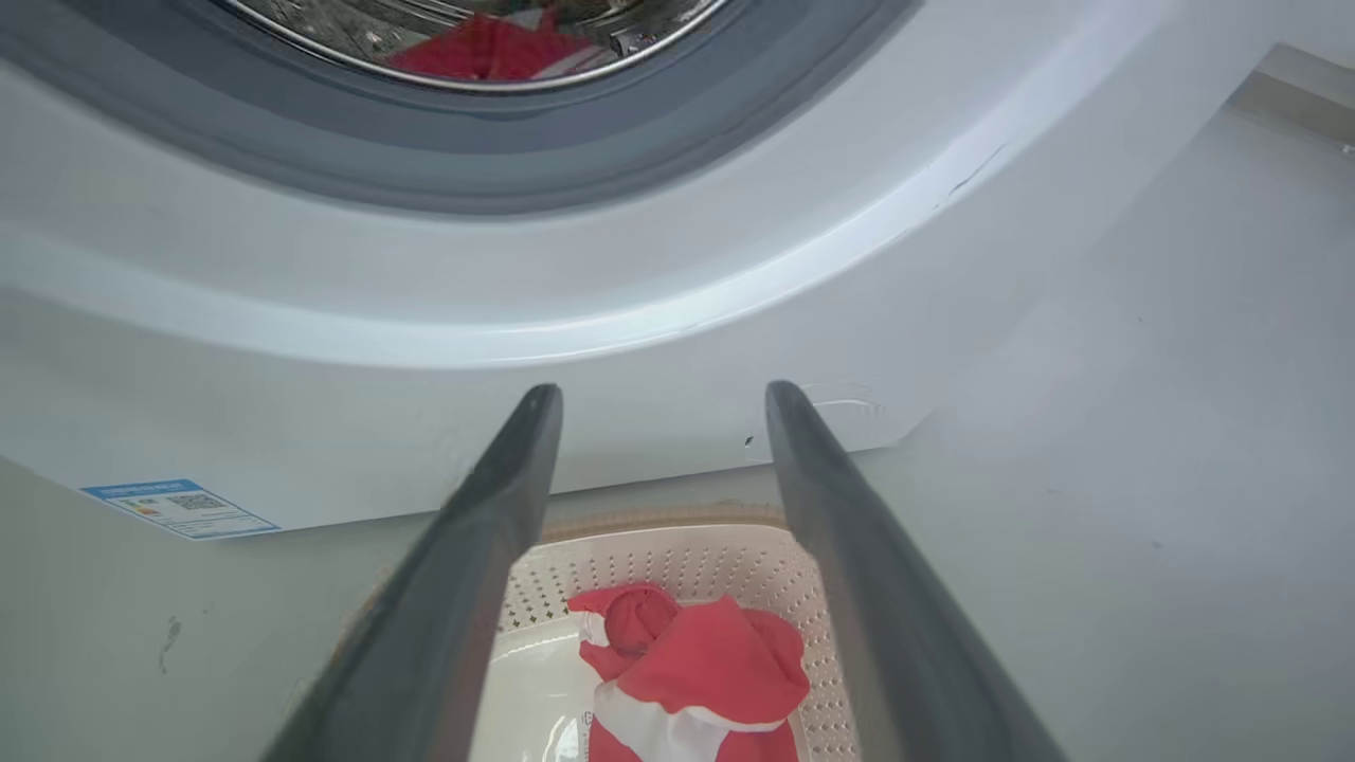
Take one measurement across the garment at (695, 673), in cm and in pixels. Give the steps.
Real size ≈ 14.0 cm
Endpoints: (598, 673), (804, 673)
Size in the image = 804 − 598 = 206 px
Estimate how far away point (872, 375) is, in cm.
34.3
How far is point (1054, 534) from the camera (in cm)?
46.9
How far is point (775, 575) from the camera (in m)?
0.345
